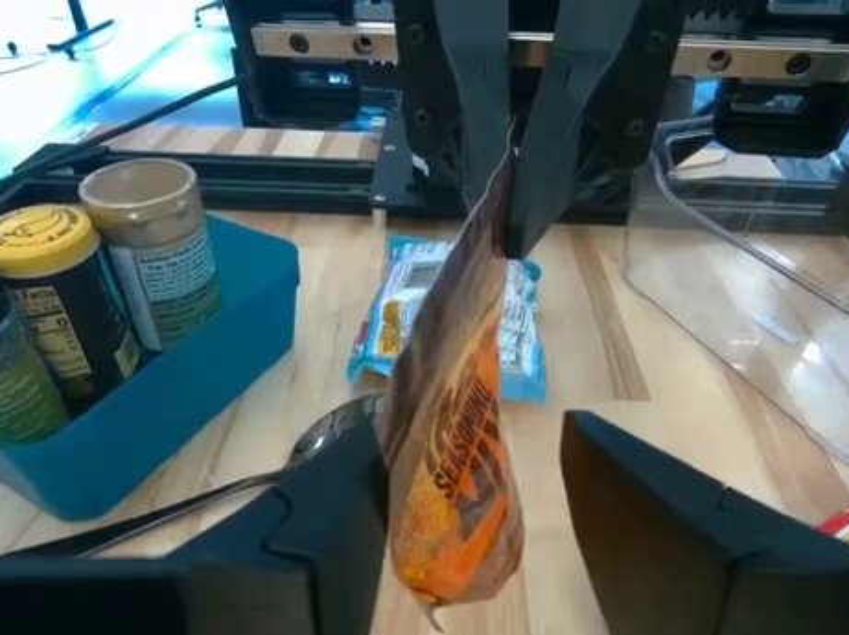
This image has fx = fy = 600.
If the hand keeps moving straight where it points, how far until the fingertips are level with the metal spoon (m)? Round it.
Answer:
Approximately 0.13 m.
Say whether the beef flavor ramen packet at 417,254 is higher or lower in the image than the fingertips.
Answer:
Higher.
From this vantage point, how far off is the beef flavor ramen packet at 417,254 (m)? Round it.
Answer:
Approximately 0.41 m.
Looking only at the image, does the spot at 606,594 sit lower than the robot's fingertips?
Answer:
Yes.
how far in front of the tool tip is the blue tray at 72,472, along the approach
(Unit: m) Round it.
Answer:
Approximately 0.13 m.
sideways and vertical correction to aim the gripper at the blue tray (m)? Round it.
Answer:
Left: 0.17 m and down: 0.09 m.
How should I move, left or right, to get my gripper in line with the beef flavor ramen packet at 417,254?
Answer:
Left.
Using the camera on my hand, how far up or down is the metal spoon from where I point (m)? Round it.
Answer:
Down: 0.13 m.
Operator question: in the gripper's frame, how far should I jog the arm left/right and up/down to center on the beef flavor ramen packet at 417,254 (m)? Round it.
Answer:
Left: 0.02 m and down: 0.03 m.
